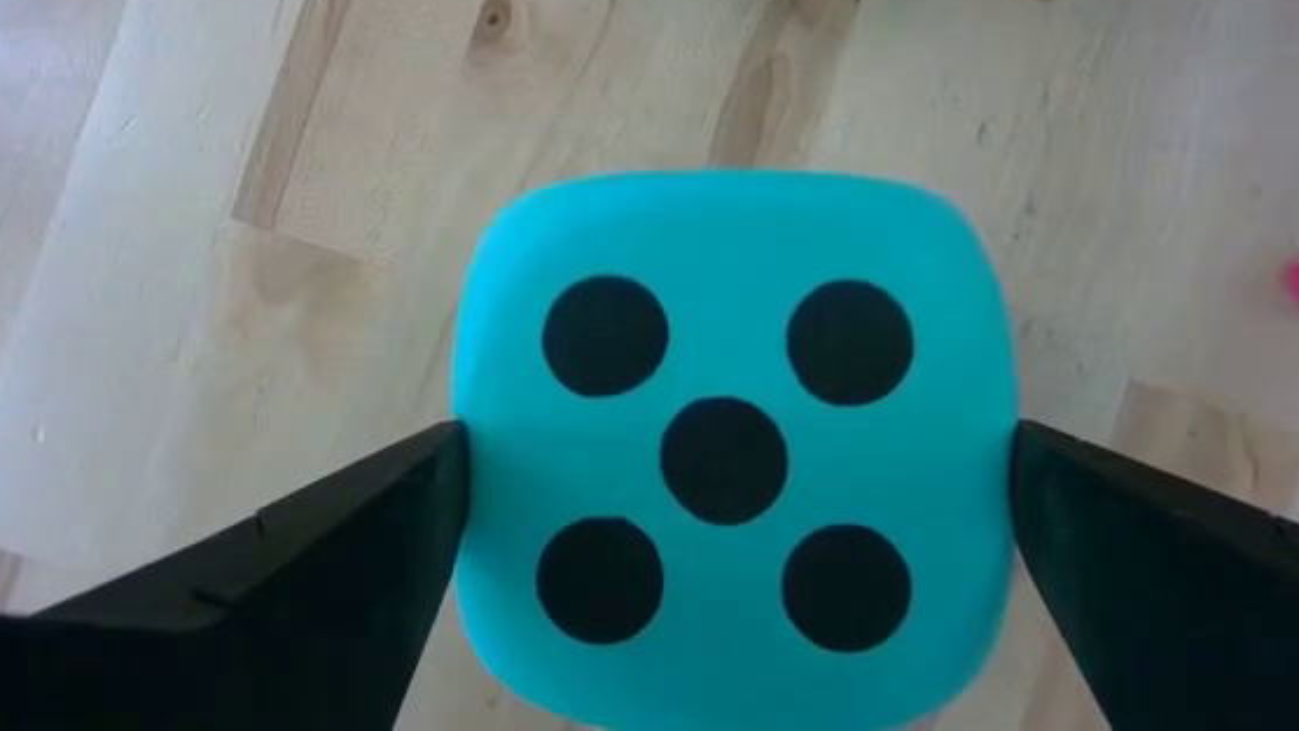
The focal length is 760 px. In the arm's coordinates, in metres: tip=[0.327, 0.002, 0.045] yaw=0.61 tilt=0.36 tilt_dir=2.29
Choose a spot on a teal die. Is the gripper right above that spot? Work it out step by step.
Teal die: pixel (739, 377)
Where the gripper would land: (740, 449)
Gap right in the image: about -0.001 m
Gap up in the image: about 0.011 m
Image right, in the arm's axes = (cos(yaw), sin(yaw)) = (cos(0.61), sin(0.61)) = (0.820, 0.573)
Image up, in the arm's axes = (-sin(yaw), cos(yaw)) = (-0.573, 0.820)
Move = gap right * image right + gap up * image up = -0.001 * (0.820, 0.573) + 0.011 * (-0.573, 0.820) = (-0.007, 0.008) m
Target = tip + move = (0.327, 0.002) + (-0.007, 0.008) = (0.320, 0.010) m
Distance to move = sqrt((-0.007)^2 + 0.008^2) = 0.011 m
Lined up (within 0.02 m)? 0.011 < 0.02, so yes
